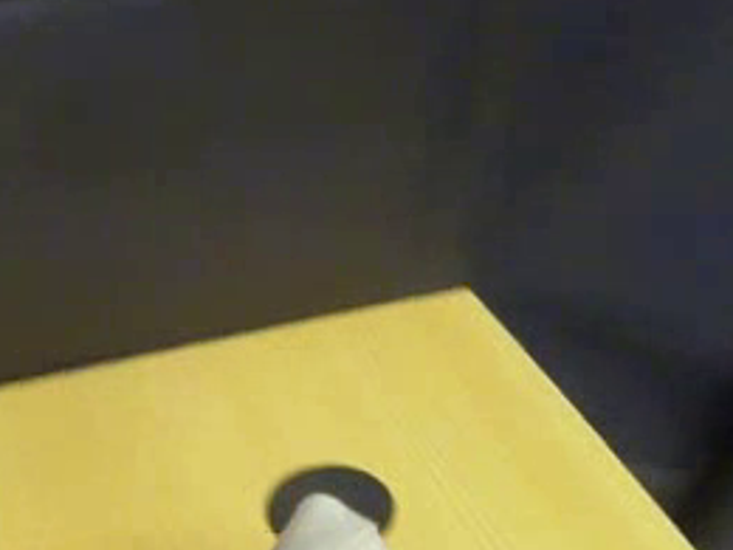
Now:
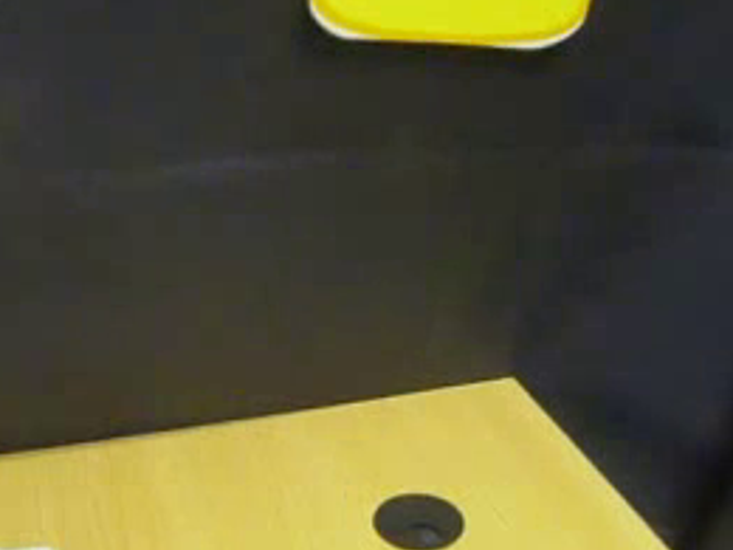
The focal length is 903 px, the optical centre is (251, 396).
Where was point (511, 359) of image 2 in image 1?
[466, 265]
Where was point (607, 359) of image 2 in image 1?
[595, 264]
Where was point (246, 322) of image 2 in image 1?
[70, 238]
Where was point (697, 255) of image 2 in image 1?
[710, 124]
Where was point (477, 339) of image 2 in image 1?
[417, 240]
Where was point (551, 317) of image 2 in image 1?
[517, 208]
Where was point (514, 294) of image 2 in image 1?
[461, 178]
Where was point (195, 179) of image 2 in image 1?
out of view
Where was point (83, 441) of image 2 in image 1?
out of view
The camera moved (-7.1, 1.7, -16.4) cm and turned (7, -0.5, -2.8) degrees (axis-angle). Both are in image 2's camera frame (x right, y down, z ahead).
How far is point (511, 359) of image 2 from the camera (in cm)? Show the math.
Match in image 1: (466, 265)
Lens distortion: too large to triangulate
Depth ≈ 65.2 cm
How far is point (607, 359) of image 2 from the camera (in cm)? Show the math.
Match in image 1: (595, 264)
Lens distortion: too large to triangulate
Depth ≈ 65.4 cm
